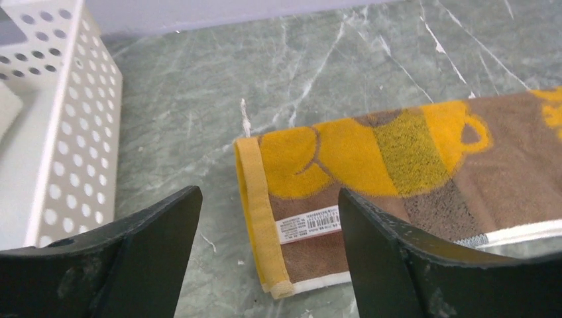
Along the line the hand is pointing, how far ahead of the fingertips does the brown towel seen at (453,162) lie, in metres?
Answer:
0.065 metres
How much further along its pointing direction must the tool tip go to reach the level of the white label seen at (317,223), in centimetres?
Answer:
1.6 centimetres
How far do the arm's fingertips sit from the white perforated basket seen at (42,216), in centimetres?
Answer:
11.4 centimetres
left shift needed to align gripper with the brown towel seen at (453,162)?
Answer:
no
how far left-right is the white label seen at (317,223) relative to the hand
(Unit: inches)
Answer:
1.3 inches right
